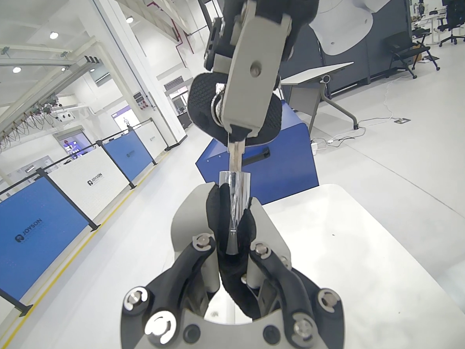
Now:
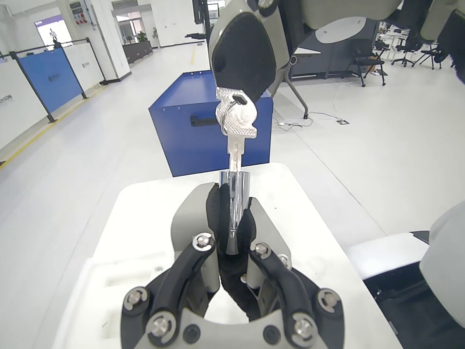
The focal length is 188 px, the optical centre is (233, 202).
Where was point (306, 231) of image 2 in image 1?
[377, 257]
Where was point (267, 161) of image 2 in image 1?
[316, 184]
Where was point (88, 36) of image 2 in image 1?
[151, 116]
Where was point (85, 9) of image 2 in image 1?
[145, 97]
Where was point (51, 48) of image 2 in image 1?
[126, 131]
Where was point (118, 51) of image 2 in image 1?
[175, 122]
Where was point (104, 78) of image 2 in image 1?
[167, 145]
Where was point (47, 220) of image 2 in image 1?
[132, 270]
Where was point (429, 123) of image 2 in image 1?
out of view
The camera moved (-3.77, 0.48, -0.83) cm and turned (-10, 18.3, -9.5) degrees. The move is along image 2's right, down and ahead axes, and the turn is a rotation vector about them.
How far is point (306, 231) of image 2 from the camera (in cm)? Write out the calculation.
In image 1: (377, 257)
Lens distortion: too large to triangulate
Estimated depth: about 47.0 cm
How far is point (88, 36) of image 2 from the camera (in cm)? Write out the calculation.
In image 1: (151, 116)
Lens distortion: too large to triangulate
Estimated depth: about 401.2 cm
